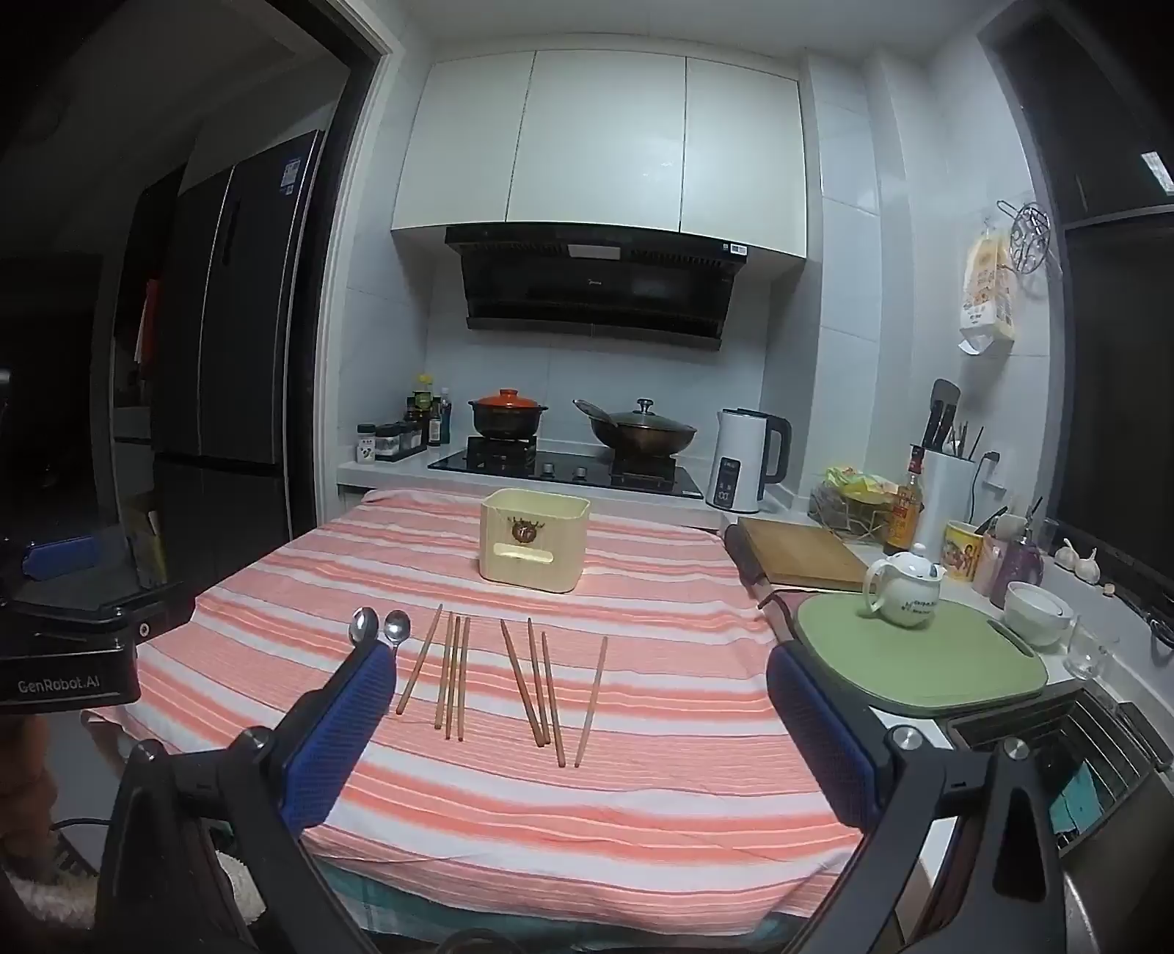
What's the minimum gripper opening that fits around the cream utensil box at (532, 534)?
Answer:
16.8 cm
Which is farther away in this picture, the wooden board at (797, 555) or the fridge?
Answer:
The fridge
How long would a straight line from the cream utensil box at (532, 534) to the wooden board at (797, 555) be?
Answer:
45.9 cm
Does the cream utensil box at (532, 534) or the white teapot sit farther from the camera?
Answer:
The cream utensil box
